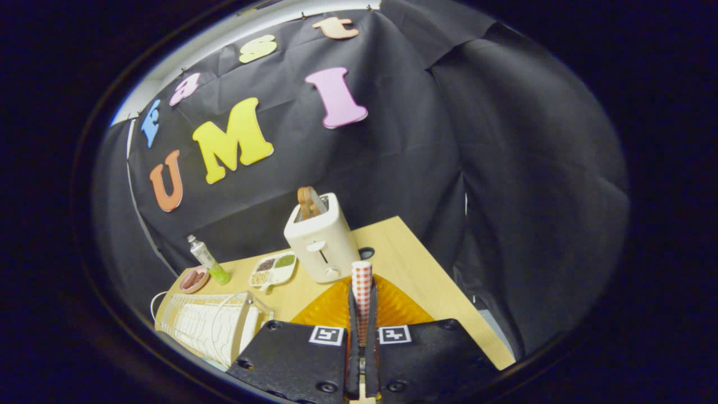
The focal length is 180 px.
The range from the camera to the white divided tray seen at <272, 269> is 461 mm.
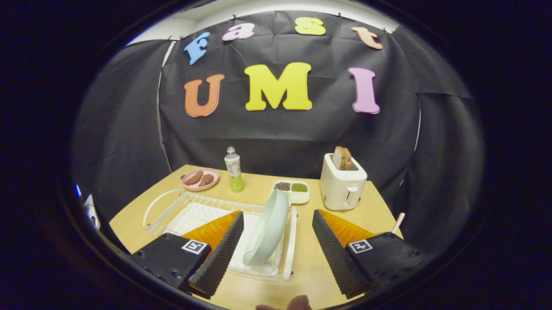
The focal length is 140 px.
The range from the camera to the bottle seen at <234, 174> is 549 mm.
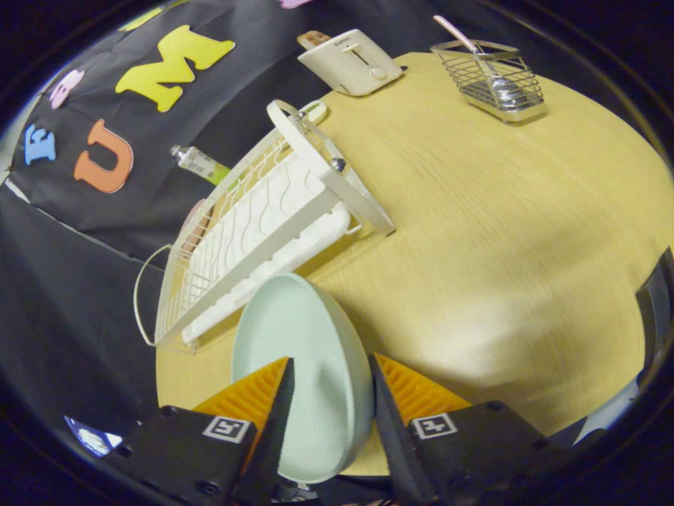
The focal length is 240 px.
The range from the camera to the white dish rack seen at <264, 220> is 337 mm.
